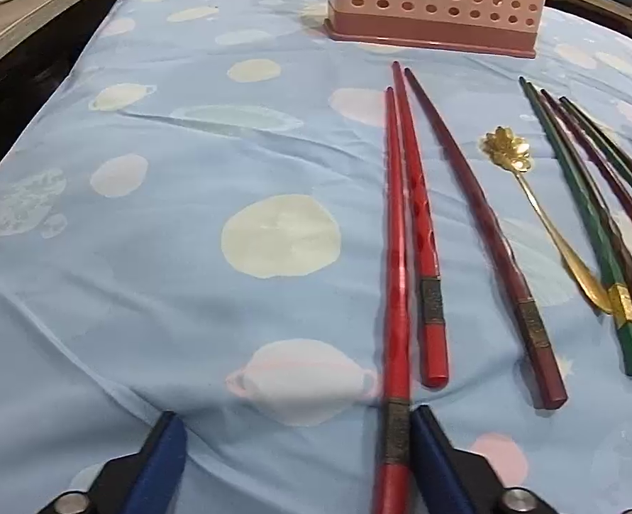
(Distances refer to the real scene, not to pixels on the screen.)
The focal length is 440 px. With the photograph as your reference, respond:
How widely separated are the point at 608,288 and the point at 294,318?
0.132 m

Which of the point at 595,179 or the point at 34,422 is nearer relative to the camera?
the point at 34,422

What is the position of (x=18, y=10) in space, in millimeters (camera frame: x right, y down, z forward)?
(-256, -229, 275)

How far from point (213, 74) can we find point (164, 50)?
7.7 centimetres

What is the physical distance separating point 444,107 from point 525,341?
0.161 metres

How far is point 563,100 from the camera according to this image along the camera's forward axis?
267 mm

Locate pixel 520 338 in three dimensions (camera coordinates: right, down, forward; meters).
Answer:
(0.073, 0.027, 0.140)

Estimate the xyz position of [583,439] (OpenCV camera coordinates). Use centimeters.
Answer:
(8.9, 5.7, 11.4)

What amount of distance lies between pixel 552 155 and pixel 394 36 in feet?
0.546

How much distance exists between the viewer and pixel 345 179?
0.632 feet

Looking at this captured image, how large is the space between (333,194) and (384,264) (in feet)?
0.141

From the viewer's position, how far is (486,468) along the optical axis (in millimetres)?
84

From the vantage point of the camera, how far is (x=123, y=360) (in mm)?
131

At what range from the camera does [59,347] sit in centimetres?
13.3

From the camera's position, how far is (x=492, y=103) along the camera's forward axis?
255 mm

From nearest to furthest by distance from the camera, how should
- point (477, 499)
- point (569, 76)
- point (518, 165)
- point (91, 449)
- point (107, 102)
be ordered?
point (477, 499)
point (91, 449)
point (518, 165)
point (107, 102)
point (569, 76)

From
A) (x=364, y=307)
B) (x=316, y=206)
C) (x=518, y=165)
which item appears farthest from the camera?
(x=518, y=165)

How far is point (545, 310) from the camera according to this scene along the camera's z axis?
0.148 m

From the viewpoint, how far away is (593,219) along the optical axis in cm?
18.0

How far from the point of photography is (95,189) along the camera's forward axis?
19.0 centimetres

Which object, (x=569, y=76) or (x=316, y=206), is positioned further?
(x=569, y=76)

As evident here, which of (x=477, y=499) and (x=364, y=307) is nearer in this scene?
(x=477, y=499)

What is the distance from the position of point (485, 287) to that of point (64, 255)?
0.169 meters
